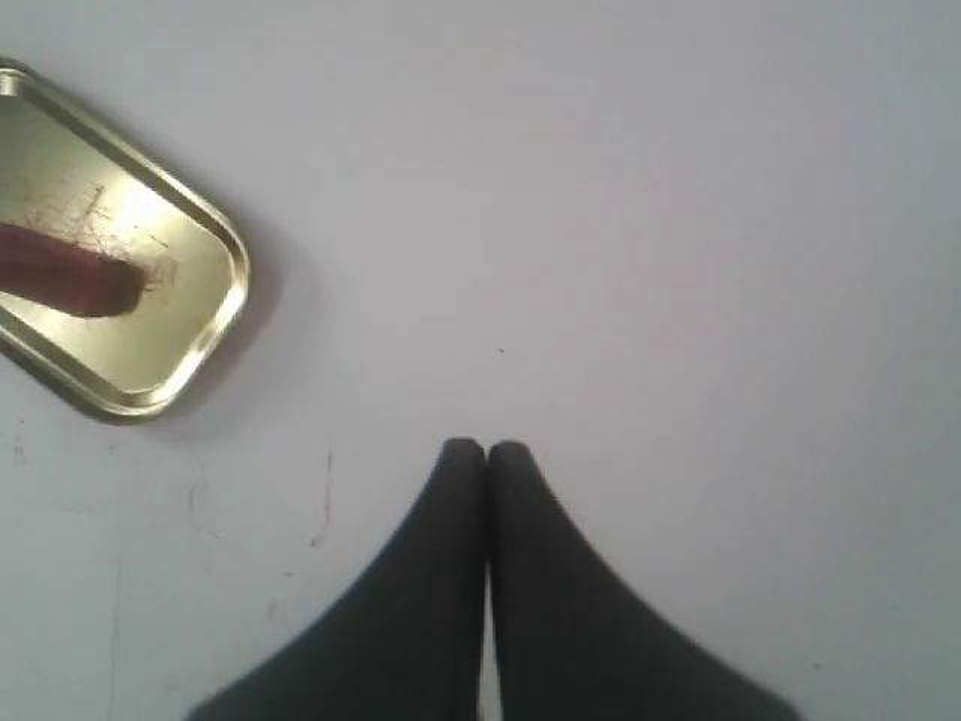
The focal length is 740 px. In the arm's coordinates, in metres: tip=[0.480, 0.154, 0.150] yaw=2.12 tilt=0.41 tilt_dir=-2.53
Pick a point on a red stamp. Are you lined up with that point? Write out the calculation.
Red stamp: at (68, 277)
Spot straight below the gripper: (485, 443)
Offset right in the picture ≈ -0.146 m
Offset up in the picture ≈ 0.056 m
Picture right, in the arm's axes = (cos(yaw), sin(yaw)) = (cos(2.12), sin(2.12)) = (-0.522, 0.853)
Picture up, in the arm's axes = (-sin(yaw), cos(yaw)) = (-0.853, -0.522)
Move = offset right × picture right + offset up × picture up = -0.146 × (-0.522, 0.853) + 0.056 × (-0.853, -0.522) = (0.028, -0.154) m
New position = tip + move = (0.480, 0.154) + (0.028, -0.154) = (0.508, 0.000) m
Distance to move = √(0.028² + (-0.154)²) = 0.157 m
Lined up (within 0.02 m)? 0.157 ≥ 0.02, so no
